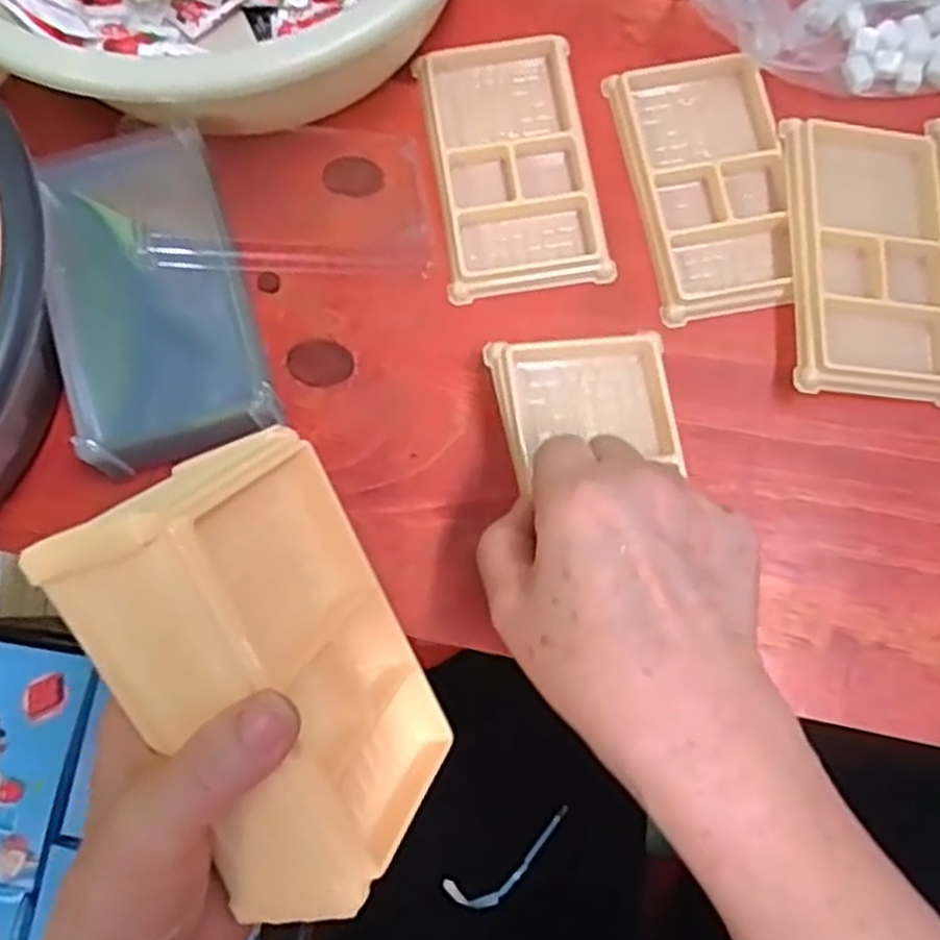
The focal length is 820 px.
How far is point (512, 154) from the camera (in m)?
0.404
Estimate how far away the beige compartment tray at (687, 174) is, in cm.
40.2
